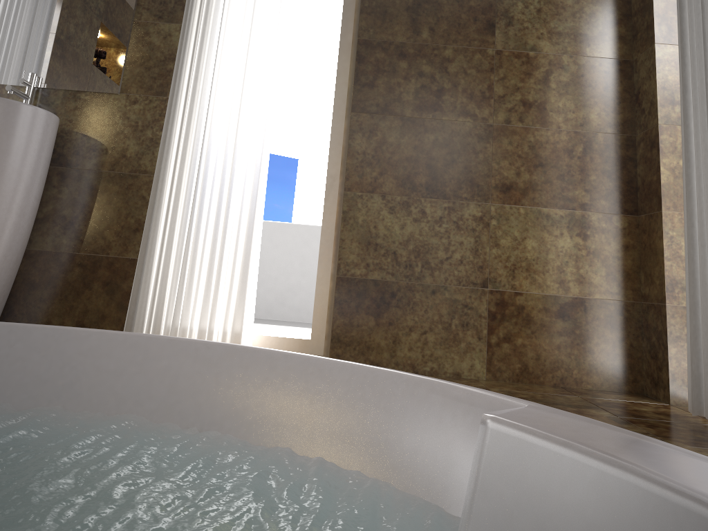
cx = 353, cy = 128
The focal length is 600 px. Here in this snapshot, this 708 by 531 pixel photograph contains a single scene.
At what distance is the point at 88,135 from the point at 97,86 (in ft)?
0.74

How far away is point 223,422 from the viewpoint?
1.01 metres

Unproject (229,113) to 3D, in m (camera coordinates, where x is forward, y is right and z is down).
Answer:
(2.64, -0.55, -0.06)

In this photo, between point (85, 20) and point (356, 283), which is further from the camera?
point (85, 20)

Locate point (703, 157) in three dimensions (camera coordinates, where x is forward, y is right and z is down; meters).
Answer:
(2.01, 1.18, 0.10)

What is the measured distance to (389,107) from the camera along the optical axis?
2.68 metres

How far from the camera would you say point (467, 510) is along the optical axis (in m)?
0.67

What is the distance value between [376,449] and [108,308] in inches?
75.9

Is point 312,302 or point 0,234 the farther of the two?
point 312,302

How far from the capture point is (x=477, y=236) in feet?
8.34

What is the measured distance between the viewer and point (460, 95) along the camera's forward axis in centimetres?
270

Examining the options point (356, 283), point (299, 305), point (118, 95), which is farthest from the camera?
point (299, 305)

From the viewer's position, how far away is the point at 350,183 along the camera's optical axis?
8.52 feet

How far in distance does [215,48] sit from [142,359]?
1.82 m

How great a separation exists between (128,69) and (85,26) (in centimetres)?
30

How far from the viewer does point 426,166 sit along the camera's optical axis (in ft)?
8.58

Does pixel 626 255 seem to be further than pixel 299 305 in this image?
No

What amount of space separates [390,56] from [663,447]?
2236 millimetres

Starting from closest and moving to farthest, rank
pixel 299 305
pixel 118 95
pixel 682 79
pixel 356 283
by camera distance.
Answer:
pixel 682 79
pixel 356 283
pixel 118 95
pixel 299 305

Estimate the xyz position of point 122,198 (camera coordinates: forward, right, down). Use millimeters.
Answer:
(2581, -1002, 302)

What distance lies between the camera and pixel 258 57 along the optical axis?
2730mm

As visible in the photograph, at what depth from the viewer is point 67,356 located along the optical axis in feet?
3.69

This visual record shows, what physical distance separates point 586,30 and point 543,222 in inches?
36.6
